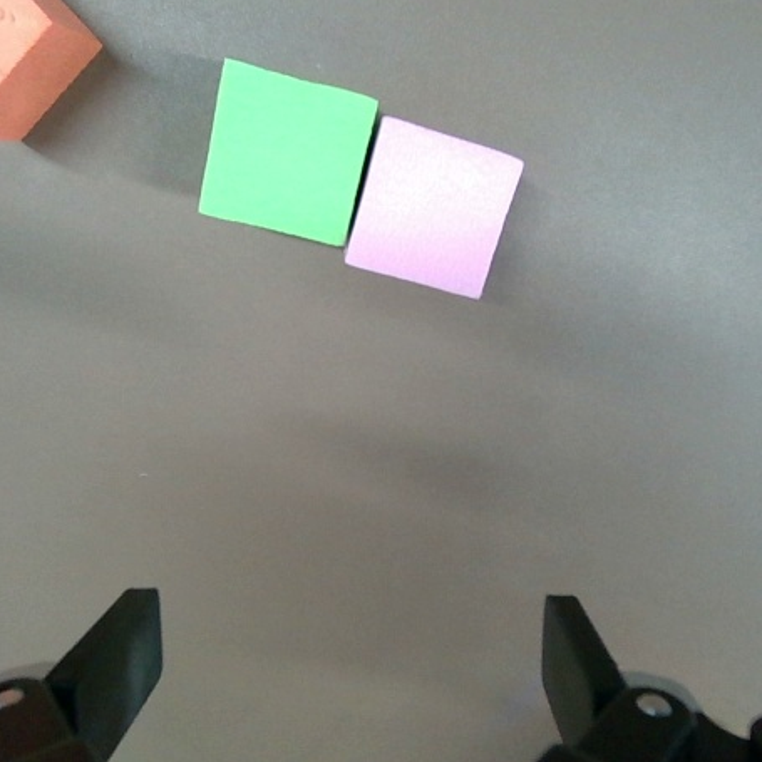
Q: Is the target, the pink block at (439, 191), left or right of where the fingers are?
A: Right.
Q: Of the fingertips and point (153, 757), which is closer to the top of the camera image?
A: The fingertips.
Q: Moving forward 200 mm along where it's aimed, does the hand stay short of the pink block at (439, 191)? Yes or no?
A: No.
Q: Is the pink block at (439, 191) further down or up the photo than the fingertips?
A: Up.
